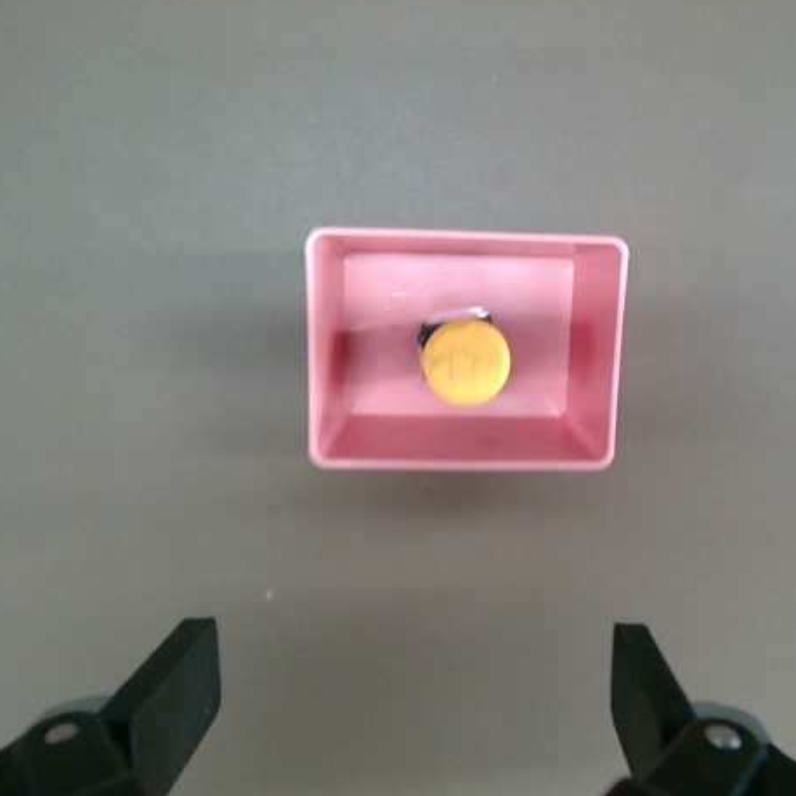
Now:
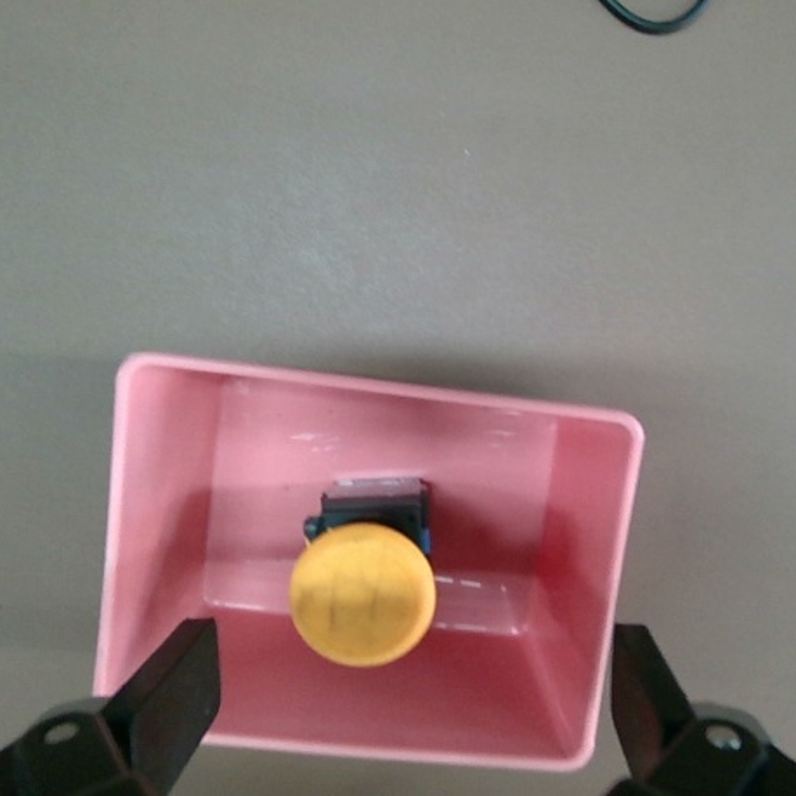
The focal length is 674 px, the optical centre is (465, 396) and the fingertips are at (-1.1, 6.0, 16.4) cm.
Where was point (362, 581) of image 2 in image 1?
[466, 351]
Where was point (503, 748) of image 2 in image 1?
[557, 459]
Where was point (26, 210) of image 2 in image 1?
[197, 153]
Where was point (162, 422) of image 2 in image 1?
[325, 277]
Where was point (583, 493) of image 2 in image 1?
[593, 298]
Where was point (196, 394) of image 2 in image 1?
[335, 263]
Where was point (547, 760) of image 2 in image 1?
[585, 462]
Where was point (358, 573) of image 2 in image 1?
[463, 346]
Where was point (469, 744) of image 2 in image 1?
[533, 457]
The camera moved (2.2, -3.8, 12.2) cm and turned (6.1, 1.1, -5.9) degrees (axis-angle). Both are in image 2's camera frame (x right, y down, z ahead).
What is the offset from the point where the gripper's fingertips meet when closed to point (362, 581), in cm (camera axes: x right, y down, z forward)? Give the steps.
Match in image 1: (466, 351)
Lens distortion: small
Without the rotation = (466, 351) rotated by (-6.1, -1.1, 5.9) degrees = (454, 422)
Shift in y = 422 − 581 = -159 px
Pixels from centre = 422 − 396 = 26 px
Depth = (focal length × move down − pixels from centre × move ahead) ÷ shift = (674 × (-3.8) − 26 × 12.2) ÷ (-159) = (-2561.2 − 317.2) ÷ (-159) = -2878.4 ÷ (-159) = 18.1 cm
Right of the camera = (x − centre x) × depth ÷ focal length = (362 − 465) × 18.1 ÷ 674 = -2.8 cm
Down from the camera = (y − centre y) × depth ÷ focal length = (581 − 396) × 18.1 ÷ 674 = 5.0 cm
Offset = (right, down, depth) − fingertips = (-2.8, 5.0, 18.1) − (-1.1, 6.0, 16.4) = (-1.7, -1.0, 1.7) cm
Between the fingers? no
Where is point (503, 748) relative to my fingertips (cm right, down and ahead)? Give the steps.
Match in image 1: (557, 459)
Lens distortion: small
Without the rotation = (557, 459) rotated by (-6.1, -1.1, 5.9) degrees = (534, 541)
Shift in y = 541 − 748 = -207 px
Pixels from centre = 541 − 396 = 145 px
Depth = (focal length × move down − pixels from centre × move ahead) ÷ shift = (674 × (-3.8) − 145 × 12.2) ÷ (-207) = (-2561.2 − 1769) ÷ (-207) = -4330.2 ÷ (-207) = 20.9 cm
Right of the camera = (x − centre x) × depth ÷ focal length = (503 − 465) × 20.9 ÷ 674 = 1.2 cm
Down from the camera = (y − centre y) × depth ÷ focal length = (748 − 396) × 20.9 ÷ 674 = 10.9 cm
Offset = (right, down, depth) − fingertips = (1.2, 10.9, 20.9) − (-1.1, 6.0, 16.4) = (2.3, 4.9, 4.5) cm
Between the fingers? no
